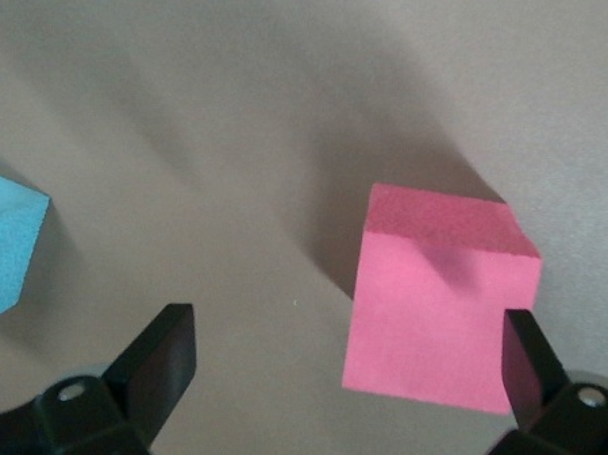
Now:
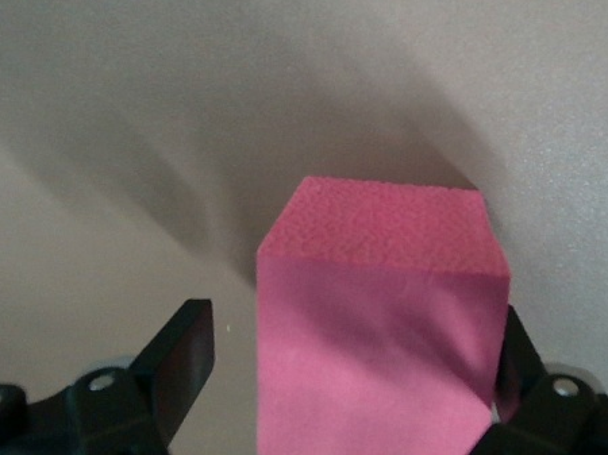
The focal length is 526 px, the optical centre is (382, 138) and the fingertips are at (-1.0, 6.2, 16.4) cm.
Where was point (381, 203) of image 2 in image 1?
[438, 206]
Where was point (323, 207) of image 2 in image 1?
[397, 205]
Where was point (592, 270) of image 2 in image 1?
[588, 272]
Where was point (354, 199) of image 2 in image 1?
[417, 202]
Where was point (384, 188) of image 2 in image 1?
[436, 196]
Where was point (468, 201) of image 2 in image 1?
[500, 210]
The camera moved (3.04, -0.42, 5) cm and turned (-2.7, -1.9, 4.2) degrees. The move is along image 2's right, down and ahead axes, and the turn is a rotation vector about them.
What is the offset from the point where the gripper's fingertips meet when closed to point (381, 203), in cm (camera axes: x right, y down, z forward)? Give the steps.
Same point in image 1: (438, 206)
Lens distortion: small
Without the rotation = (438, 206) rotated by (2.7, 1.9, -4.2) degrees = (459, 176)
Disparity in x = 459 − 381 = 78 px
Pixels from centre = 459 − 382 = 77 px
Depth = (focal length × move right − pixels from centre × move ahead) / disparity = (526 × 3.04 − 77 × 5) / 78 = (1599.04 − 385) / 78 = 1214.04 / 78 = 15.6 cm
Right of the camera = (x − centre x) × depth / focal length = (381 − 382) × 15.6 / 526 = 0.0 cm
Down from the camera = (y − centre y) × depth / focal length = (203 − 138) × 15.6 / 526 = 1.9 cm
From the fingertips = (right, down, depth) − fingertips = (0.0, 1.9, 15.6) − (-1.0, 6.2, 16.4) = (1.0, -4.3, -0.8) cm
Between the fingers? no
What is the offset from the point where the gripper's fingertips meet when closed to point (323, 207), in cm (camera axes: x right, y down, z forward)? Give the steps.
Same point in image 1: (397, 205)
Lens distortion: small
Without the rotation = (397, 205) rotated by (2.7, 1.9, -4.2) degrees = (418, 178)
Disparity in x = 418 − 323 = 95 px
Pixels from centre = 418 − 382 = 36 px
Depth = (focal length × move right − pixels from centre × move ahead) / disparity = (526 × 3.04 − 36 × 5) / 95 = (1599.04 − 180) / 95 = 1419.04 / 95 = 14.9 cm
Right of the camera = (x − centre x) × depth / focal length = (323 − 382) × 14.9 / 526 = -1.7 cm
Down from the camera = (y − centre y) × depth / focal length = (207 − 138) × 14.9 / 526 = 2.0 cm
From the fingertips = (right, down, depth) − fingertips = (-1.7, 2.0, 14.9) − (-1.0, 6.2, 16.4) = (-0.7, -4.2, -1.5) cm
Between the fingers? no
